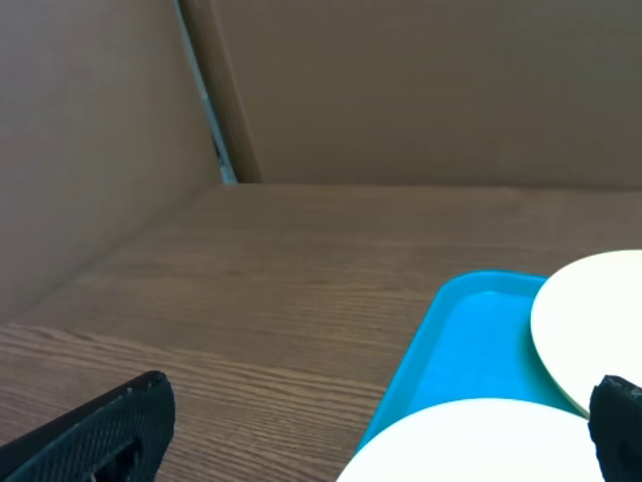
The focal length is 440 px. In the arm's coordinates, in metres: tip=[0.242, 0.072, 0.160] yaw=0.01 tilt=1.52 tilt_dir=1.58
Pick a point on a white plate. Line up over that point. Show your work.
White plate: at (483, 439)
Going straight down, the gripper lands: below the picture
Gap right in the picture ~ 0.044 m
Gap up in the picture ~ 0.095 m
Picture right, in the arm's axes = (cos(yaw), sin(yaw)) = (cos(0.01), sin(0.01)) = (1.000, 0.010)
Picture up, in the arm's axes = (-sin(yaw), cos(yaw)) = (-0.010, 1.000)
Move = gap right * picture right + gap up * picture up = 0.044 * (1.000, 0.010) + 0.095 * (-0.010, 1.000) = (0.043, 0.095) m
Goal = tip + move = (0.242, 0.072) + (0.043, 0.095) = (0.285, 0.167) m
Length of the move = sqrt(0.043**2 + 0.095**2) = 0.104 m
Lined up before the move (within 0.02 m)? 0.104 >= 0.02, so no
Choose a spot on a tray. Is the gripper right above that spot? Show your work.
Tray: at (471, 359)
Going straight down, the gripper lands: below the picture
Gap right in the picture ~ 0.051 m
Gap up in the picture ~ 0.175 m
Picture right, in the arm's axes = (cos(yaw), sin(yaw)) = (cos(0.01), sin(0.01)) = (1.000, 0.010)
Picture up, in the arm's axes = (-sin(yaw), cos(yaw)) = (-0.010, 1.000)
Move = gap right * picture right + gap up * picture up = 0.051 * (1.000, 0.010) + 0.175 * (-0.010, 1.000) = (0.049, 0.176) m
Goal = tip + move = (0.242, 0.072) + (0.049, 0.176) = (0.291, 0.248) m
Length of the move = sqrt(0.049**2 + 0.176**2) = 0.183 m
Lined up (within 0.02 m)? 0.183 >= 0.02, so no
